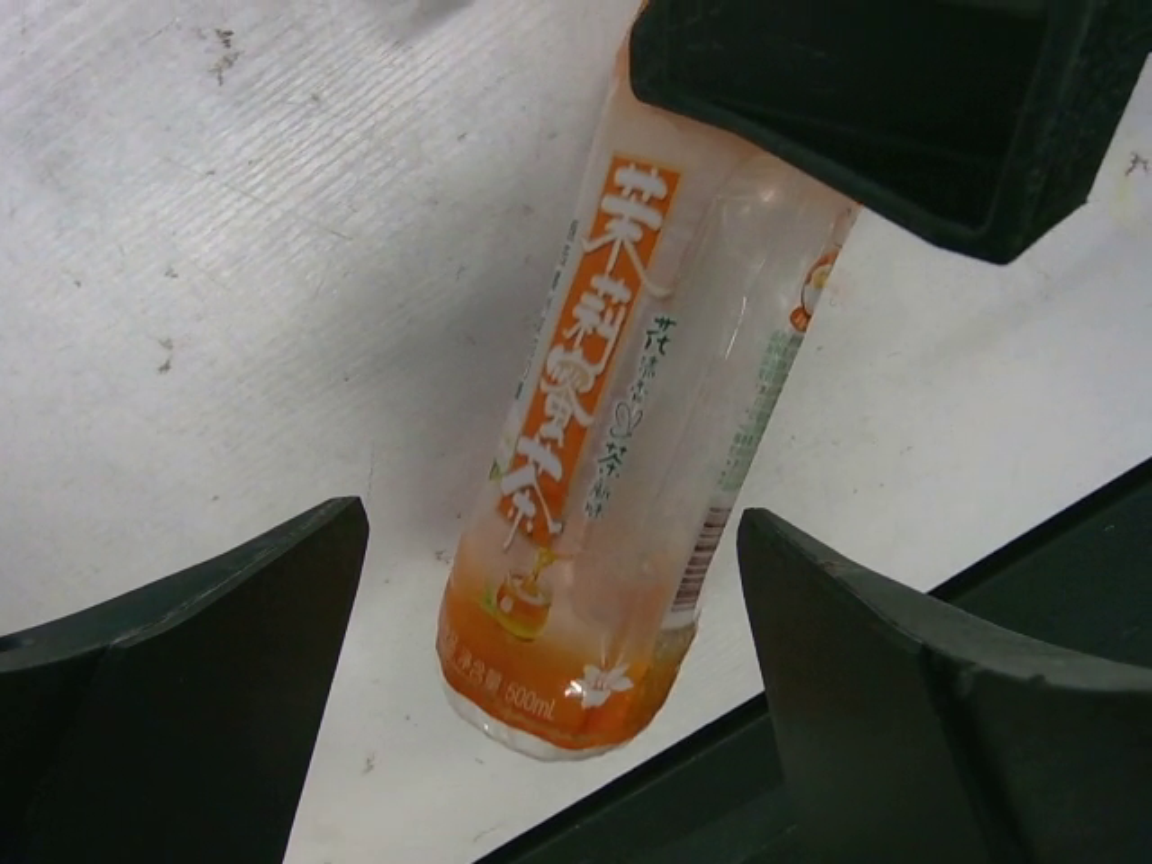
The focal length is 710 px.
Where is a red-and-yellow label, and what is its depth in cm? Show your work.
Pixel: (638, 193)
Endpoints: (522, 529), (653, 165)
Size in the image = √((653 - 522)² + (529 - 165)²) = 387 px
Physical size ≈ 7.6 cm
Distance from the camera = focal length · physical size / size in the image = 710 · 7.6 / 387 = 13.9 cm
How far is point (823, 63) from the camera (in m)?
0.096
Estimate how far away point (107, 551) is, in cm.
20.9
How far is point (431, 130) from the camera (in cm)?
18.3
